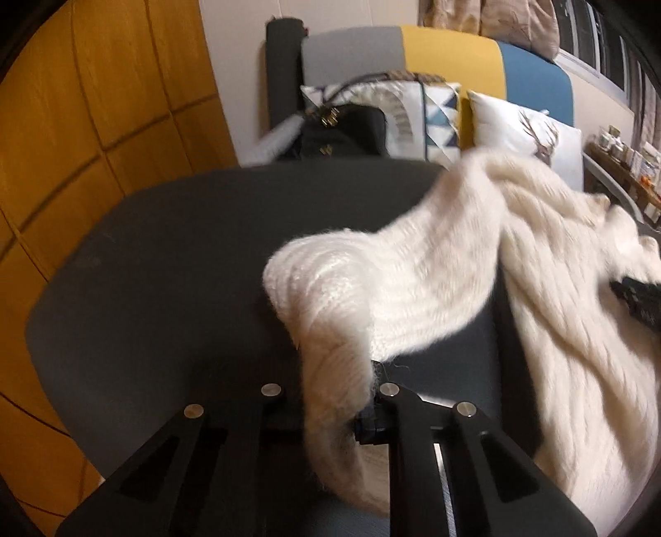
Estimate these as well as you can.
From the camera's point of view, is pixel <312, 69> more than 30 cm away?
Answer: Yes.
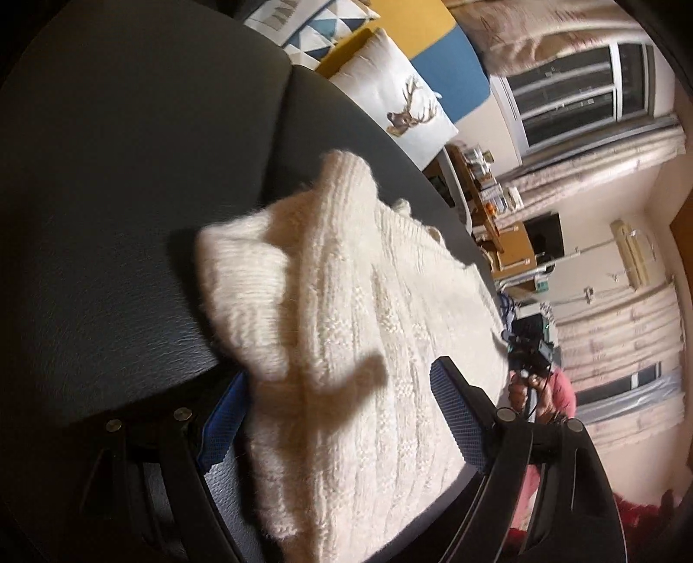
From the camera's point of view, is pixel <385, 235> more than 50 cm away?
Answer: No.
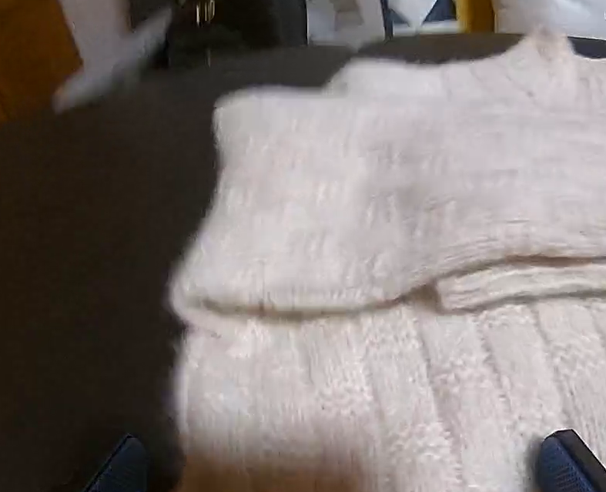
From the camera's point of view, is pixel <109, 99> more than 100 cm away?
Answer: No.
